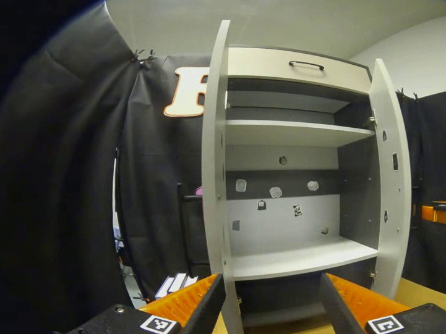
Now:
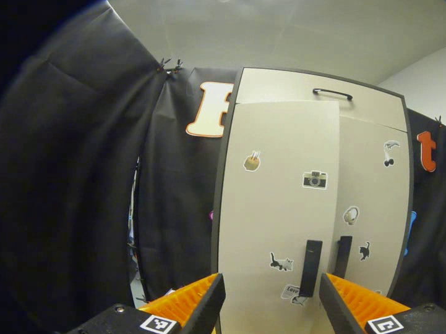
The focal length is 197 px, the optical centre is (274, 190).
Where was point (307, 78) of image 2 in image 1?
[282, 53]
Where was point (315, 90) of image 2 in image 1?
[291, 62]
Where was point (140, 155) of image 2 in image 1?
[118, 142]
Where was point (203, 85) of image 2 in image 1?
[177, 70]
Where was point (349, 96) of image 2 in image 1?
[321, 66]
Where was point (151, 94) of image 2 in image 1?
[126, 82]
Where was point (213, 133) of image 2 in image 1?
[191, 112]
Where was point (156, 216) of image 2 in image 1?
[140, 202]
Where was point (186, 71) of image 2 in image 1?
[159, 59]
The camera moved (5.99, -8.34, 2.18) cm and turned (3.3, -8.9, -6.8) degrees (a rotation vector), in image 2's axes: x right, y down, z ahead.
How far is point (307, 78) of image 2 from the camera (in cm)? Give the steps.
Match in image 1: (282, 53)
Lens distortion: too large to triangulate
Depth by eye ~ 45.5 cm
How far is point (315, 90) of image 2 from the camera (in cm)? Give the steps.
Match in image 1: (291, 62)
Lens distortion: too large to triangulate
Depth by eye ~ 44.8 cm
